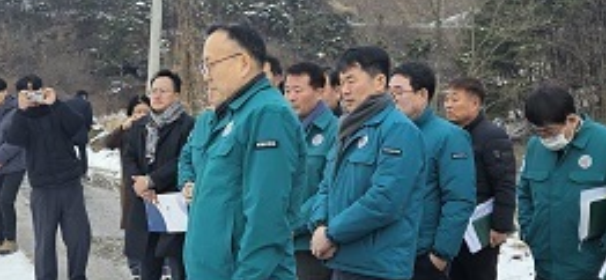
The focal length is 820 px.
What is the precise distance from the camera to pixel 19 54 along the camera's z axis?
57374mm

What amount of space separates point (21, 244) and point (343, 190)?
6.23m

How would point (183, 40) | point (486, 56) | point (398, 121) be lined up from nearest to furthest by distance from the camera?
point (398, 121) < point (183, 40) < point (486, 56)

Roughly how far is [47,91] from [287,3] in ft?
147

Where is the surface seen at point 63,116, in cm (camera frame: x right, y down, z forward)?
(-195, -19, 654)

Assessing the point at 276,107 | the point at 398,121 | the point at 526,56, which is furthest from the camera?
the point at 526,56

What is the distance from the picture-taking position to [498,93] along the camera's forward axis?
85.5ft

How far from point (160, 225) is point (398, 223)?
2269mm

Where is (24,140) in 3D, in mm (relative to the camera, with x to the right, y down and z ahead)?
(-2243, 0, 6437)

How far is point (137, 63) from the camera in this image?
4094cm

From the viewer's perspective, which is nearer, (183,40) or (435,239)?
(435,239)

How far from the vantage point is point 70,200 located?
21.6 feet

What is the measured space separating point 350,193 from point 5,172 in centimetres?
532

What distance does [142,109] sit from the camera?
21.6 ft

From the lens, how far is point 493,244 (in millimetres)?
4891

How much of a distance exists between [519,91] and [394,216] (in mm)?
23580

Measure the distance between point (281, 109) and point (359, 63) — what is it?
88cm

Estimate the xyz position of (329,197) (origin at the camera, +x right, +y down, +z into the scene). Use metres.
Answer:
(0.12, 0.27, 3.91)

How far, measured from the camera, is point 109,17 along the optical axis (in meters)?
48.8

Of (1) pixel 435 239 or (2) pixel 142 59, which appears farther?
(2) pixel 142 59

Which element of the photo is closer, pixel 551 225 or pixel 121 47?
pixel 551 225

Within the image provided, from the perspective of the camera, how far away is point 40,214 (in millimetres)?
6499

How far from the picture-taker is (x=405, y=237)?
11.9 feet
